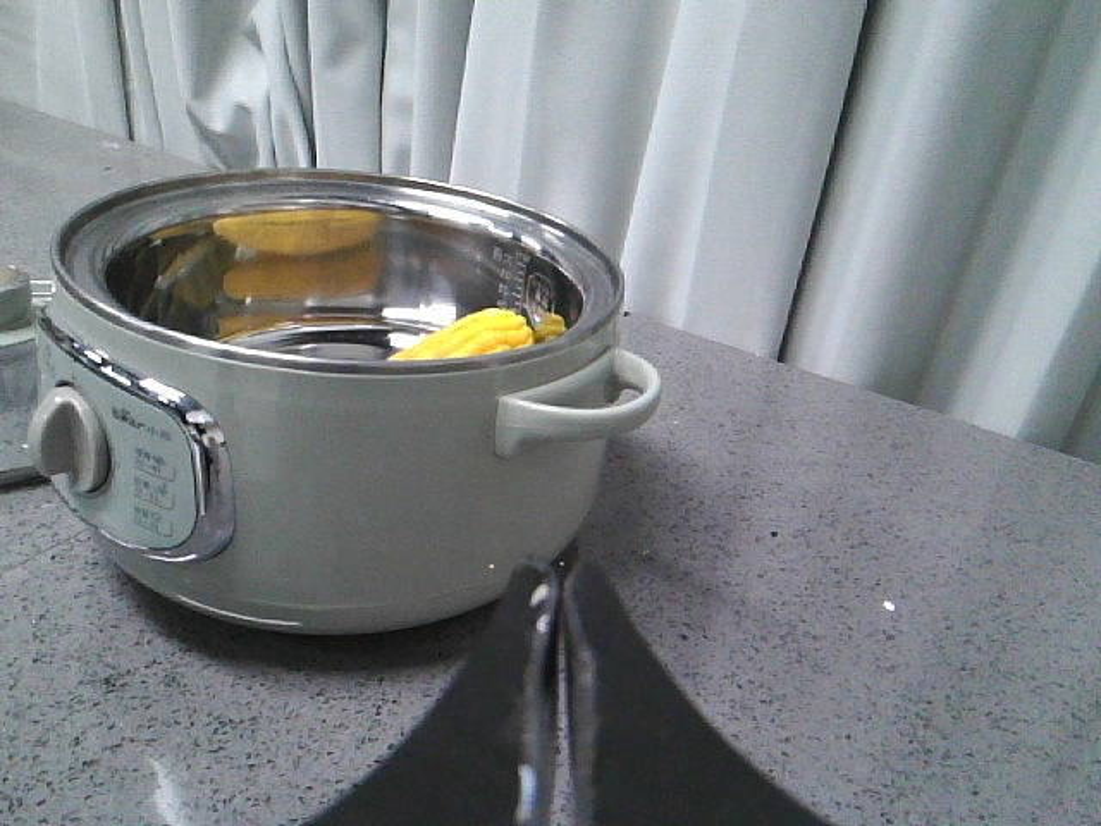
Q: Which one is deeper in the image, the corn or the pot?
A: The corn.
Q: What's the minimum gripper opening that fits around the pot?
A: 22.5 cm.
Q: Compute the norm of the vector from the corn near (480, 334) to the pot near (329, 431).
A: 14.0 cm.
